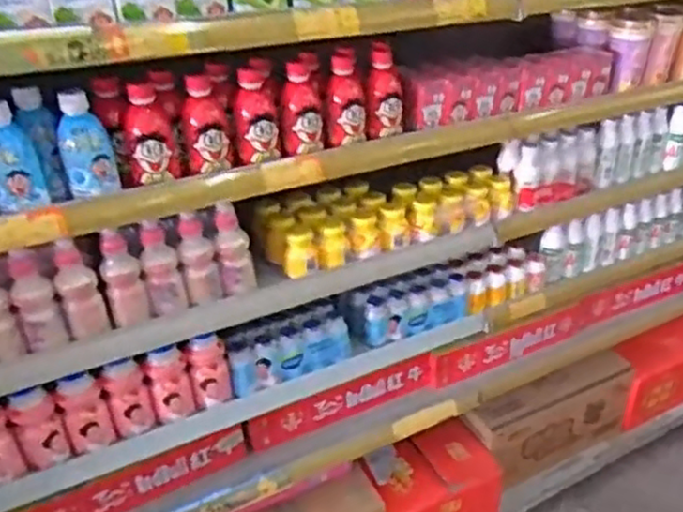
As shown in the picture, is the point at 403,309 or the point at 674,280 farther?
the point at 674,280

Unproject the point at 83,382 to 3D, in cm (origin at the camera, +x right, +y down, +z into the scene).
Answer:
(-36.5, 18.3, 103.6)

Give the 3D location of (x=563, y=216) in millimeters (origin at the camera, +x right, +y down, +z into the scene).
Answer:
(444, -81, 1349)

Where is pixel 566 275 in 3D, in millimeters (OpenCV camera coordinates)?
(479, 40, 1430)

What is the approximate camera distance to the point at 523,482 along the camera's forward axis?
1.676m

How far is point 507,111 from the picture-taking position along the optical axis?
45.67 inches

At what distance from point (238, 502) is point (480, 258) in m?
0.657

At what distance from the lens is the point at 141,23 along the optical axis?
33.51 inches

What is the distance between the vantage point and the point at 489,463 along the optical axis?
1.543 m

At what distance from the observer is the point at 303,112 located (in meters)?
0.997

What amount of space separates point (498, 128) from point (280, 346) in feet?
1.706

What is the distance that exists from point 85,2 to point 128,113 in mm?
148

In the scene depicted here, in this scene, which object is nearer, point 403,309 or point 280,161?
point 280,161

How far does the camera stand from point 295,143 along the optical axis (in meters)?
1.012

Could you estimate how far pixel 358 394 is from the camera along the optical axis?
137.3 cm

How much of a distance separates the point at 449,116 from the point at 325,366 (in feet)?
1.557

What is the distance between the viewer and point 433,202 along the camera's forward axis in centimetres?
119.4

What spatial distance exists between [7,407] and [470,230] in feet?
2.495

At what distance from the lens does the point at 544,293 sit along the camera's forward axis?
142.4 centimetres

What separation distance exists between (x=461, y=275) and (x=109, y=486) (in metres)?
0.722

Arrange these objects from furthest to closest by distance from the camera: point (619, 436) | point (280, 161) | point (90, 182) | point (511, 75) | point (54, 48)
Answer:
point (619, 436) > point (511, 75) > point (280, 161) > point (90, 182) > point (54, 48)

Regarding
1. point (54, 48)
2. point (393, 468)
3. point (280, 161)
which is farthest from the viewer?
point (393, 468)

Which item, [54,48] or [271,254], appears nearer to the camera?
[54,48]
